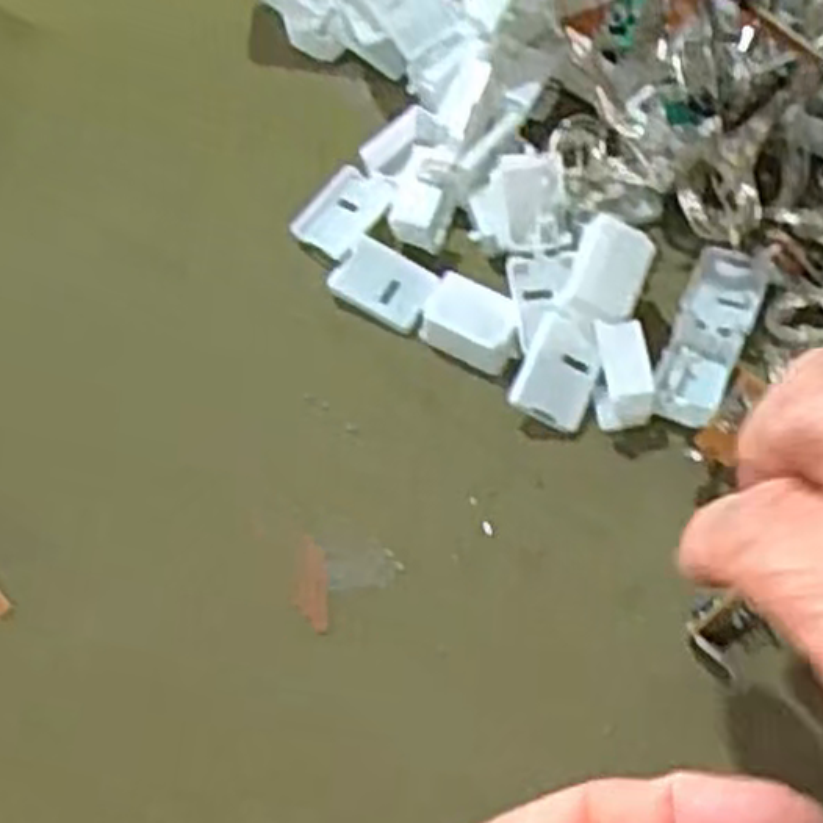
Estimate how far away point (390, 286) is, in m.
0.327
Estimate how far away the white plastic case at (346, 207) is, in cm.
34.1
